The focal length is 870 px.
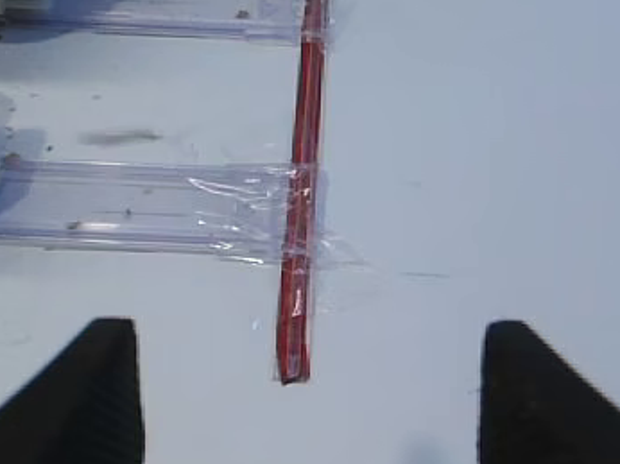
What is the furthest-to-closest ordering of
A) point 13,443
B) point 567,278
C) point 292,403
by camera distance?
1. point 567,278
2. point 292,403
3. point 13,443

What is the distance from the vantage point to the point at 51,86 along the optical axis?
367mm

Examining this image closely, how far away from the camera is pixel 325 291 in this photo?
31.9cm

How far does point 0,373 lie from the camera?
0.30m

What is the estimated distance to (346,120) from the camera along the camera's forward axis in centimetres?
35.9

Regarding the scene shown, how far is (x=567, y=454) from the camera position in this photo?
0.09m

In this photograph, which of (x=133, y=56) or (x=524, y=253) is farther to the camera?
(x=133, y=56)

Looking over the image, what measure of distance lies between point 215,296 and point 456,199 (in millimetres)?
100

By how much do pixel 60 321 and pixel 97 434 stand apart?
0.22 metres

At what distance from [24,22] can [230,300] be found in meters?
0.17

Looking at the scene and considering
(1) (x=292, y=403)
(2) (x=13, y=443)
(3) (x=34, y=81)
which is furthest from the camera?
(3) (x=34, y=81)

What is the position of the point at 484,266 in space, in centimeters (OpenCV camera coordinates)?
(6.4, 1.2, 32.4)

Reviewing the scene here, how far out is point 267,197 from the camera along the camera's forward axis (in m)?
0.34

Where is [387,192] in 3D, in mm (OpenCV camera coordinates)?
(30, -15, 341)

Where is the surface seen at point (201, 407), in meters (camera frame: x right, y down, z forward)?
(-0.036, 0.057, 0.297)

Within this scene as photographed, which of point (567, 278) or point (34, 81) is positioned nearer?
point (567, 278)

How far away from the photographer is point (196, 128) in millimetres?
356

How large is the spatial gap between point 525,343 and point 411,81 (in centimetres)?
27.1

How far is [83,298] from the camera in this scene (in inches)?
12.48

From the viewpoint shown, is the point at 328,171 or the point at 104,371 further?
the point at 328,171

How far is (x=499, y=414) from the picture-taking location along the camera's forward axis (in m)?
0.11

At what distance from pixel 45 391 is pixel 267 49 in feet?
0.98
